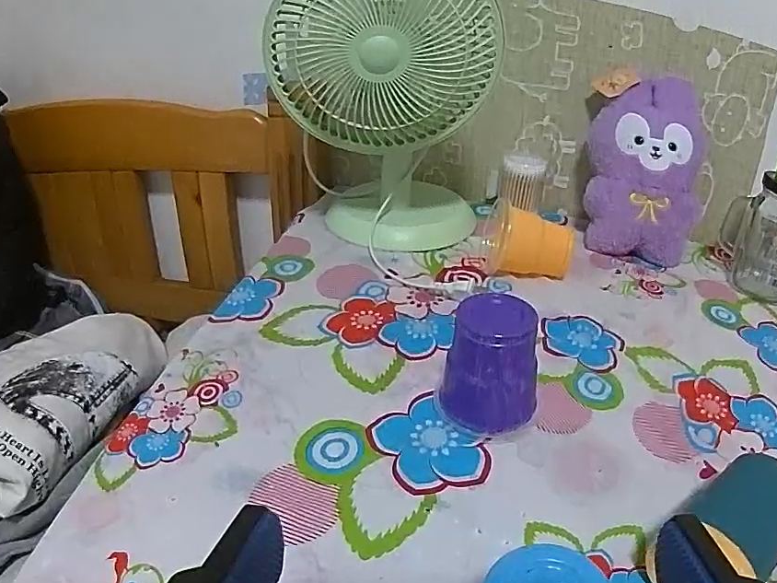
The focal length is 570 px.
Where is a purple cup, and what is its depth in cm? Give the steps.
Pixel: (490, 365)
Opposite edges: (477, 435), (510, 294)
Apparent size = sqrt((510 - 477)**2 + (435 - 294)**2) = 145 px
Real size ~ 9.6 cm
Distance = focal length * real size / apparent size = 570 * 9.6 / 145 = 37.7 cm
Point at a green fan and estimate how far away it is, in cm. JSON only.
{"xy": [382, 88], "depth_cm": 45.3}
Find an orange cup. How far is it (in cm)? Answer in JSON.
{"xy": [534, 245], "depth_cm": 53.9}
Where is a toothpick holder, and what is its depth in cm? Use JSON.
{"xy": [520, 180], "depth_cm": 65.7}
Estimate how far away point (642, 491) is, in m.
0.358
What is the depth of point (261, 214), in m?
0.764
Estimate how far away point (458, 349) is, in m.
0.363
